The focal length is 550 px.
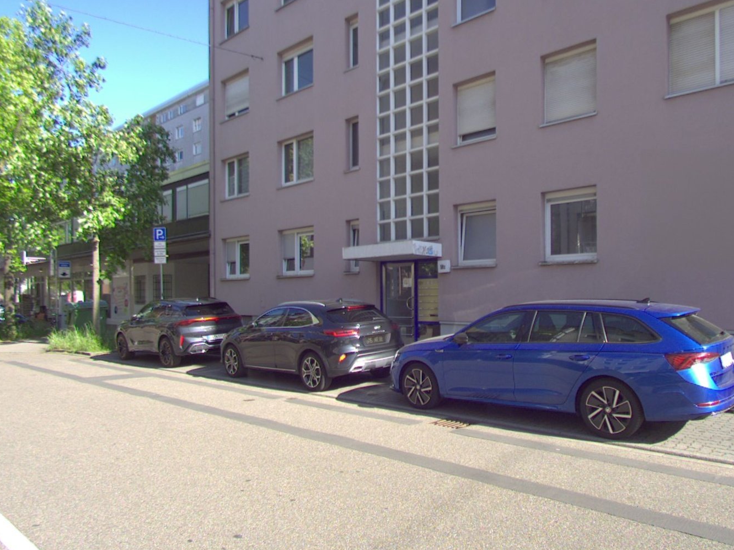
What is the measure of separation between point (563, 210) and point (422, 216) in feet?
11.0

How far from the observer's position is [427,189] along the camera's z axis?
631 inches

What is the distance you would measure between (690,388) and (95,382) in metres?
10.4

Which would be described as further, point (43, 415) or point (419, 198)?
point (419, 198)

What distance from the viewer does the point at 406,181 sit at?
609 inches

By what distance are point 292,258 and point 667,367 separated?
13148mm

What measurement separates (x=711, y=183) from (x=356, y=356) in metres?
6.68

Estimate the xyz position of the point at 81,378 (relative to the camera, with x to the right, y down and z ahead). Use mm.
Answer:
(-5934, 2106, 11819)

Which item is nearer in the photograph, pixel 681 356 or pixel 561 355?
pixel 681 356

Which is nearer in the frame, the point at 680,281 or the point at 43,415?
the point at 43,415

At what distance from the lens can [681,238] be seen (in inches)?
374

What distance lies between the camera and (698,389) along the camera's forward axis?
5.25m

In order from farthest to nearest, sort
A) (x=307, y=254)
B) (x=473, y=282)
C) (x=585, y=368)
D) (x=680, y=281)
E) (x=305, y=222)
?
(x=307, y=254), (x=305, y=222), (x=473, y=282), (x=680, y=281), (x=585, y=368)

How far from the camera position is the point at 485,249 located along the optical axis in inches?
491

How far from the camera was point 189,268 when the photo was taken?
29554mm

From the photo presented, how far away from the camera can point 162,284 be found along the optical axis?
29031mm

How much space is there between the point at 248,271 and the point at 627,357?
17.2 m

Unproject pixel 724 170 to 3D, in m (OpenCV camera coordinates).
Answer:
(6.01, -1.71, 8.93)

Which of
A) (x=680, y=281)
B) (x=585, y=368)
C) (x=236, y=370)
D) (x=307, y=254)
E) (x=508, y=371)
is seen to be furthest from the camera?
(x=307, y=254)

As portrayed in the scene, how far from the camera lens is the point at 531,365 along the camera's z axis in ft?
21.0

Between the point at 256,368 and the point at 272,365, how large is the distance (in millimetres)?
574

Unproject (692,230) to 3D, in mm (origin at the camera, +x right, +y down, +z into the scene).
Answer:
(7413, -992, 12119)

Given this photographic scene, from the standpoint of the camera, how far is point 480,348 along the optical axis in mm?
6928
